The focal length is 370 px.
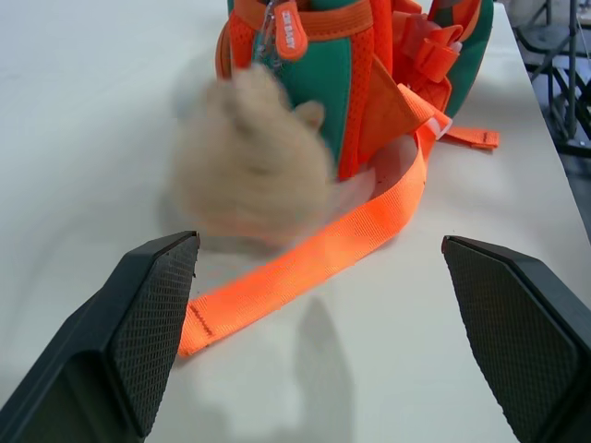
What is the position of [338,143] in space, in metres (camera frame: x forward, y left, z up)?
(0.214, -0.025, 0.047)

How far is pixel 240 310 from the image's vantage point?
189mm

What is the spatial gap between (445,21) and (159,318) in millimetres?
252

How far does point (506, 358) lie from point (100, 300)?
0.080m

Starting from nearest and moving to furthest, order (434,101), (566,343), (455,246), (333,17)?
(566,343), (455,246), (333,17), (434,101)

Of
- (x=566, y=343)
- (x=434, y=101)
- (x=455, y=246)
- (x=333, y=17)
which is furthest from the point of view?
(x=434, y=101)

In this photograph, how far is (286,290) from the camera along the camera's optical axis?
0.198 metres

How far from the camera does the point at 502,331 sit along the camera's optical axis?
7.6 cm

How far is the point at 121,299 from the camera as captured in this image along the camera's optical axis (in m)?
0.065

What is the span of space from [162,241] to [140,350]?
0.035m

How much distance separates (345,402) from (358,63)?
0.171m

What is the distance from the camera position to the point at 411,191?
0.228m

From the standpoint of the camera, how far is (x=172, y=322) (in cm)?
8.2

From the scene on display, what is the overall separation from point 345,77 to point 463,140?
151mm

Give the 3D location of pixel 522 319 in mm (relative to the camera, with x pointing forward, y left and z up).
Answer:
(70, -44, -19)

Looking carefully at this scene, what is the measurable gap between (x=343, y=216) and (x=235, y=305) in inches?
3.42

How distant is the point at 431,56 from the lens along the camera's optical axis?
235mm

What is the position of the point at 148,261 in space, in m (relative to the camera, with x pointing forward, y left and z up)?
(0.075, 0.030, -0.008)

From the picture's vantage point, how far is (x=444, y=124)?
0.779 ft

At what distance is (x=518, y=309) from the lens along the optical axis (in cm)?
7.1

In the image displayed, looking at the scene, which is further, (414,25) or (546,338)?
(414,25)

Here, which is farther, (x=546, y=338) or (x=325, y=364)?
(x=325, y=364)

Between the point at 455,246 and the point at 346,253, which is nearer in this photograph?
the point at 455,246
